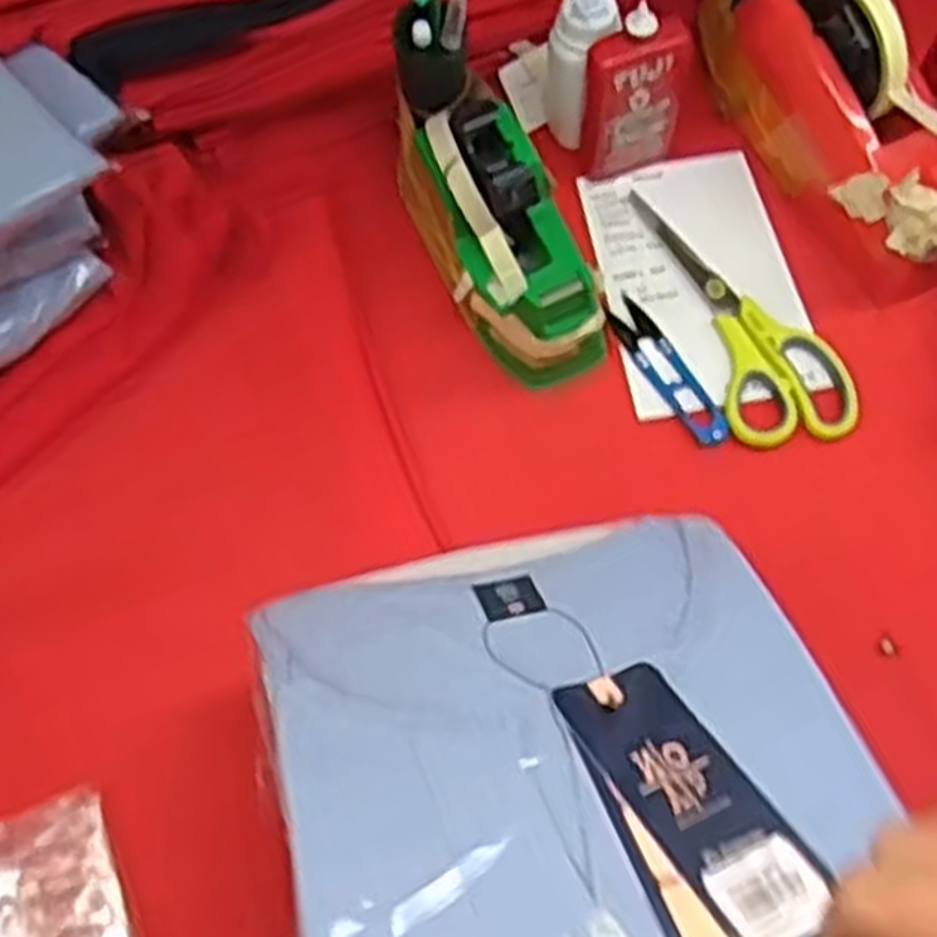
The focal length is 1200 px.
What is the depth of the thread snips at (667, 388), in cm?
67.2
